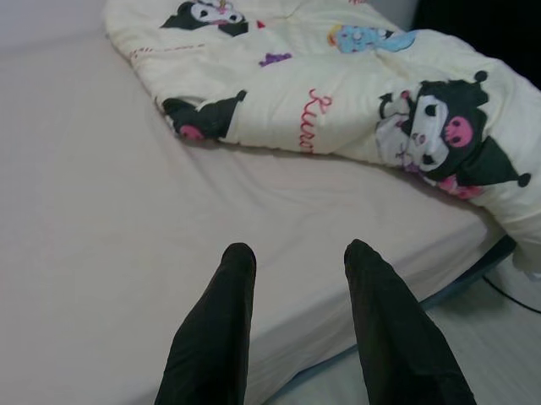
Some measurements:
Operator: Depth reading at the blanket near column 338, row 101?
[1] 1.35 m
[2] 0.49 m
[3] 0.82 m
[4] 0.30 m
Robot: 2
Operator: From where this photo was taken, how far away is pixel column 278, row 201?
[1] 4.87 m
[2] 2.29 m
[3] 1.08 m
[4] 0.51 m
Robot: 4
Operator: What distance is there between pixel column 278, row 201 and the blanket near column 338, row 101?
[1] 0.17 m
[2] 0.09 m
Robot: 1
Operator: Distance to pixel column 380, row 123 exceeds distance to pixel column 215, row 283 by how much?
[1] 0.22 m
[2] 0.73 m
[3] 0.12 m
[4] 0.40 m
Robot: 4
Operator: 0.03 m: is pixel column 208, row 299 farther than that from the camera?
[1] No
[2] Yes
Robot: 2
Operator: pixel column 478, row 342 or pixel column 314, row 83 nearer to camera
[1] pixel column 478, row 342
[2] pixel column 314, row 83
Robot: 2
Operator: What's the depth to pixel column 526, row 234?
[1] 0.25 m
[2] 0.46 m
Robot: 2
